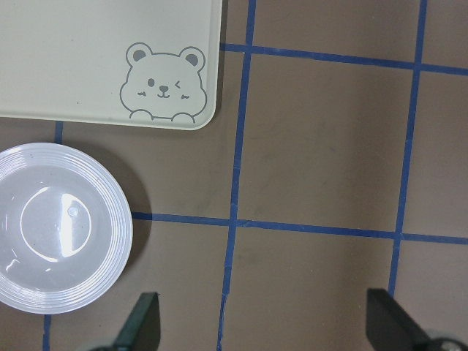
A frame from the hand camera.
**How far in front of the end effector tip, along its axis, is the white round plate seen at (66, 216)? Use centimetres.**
29.9 cm or so.

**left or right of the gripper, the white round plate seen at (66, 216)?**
Left, as far as I can tell.

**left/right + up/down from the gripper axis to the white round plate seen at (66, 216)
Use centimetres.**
It's 24.3 cm left and 3.1 cm down in the gripper's frame.

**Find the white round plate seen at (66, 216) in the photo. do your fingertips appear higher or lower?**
The fingertips are lower in the photo.

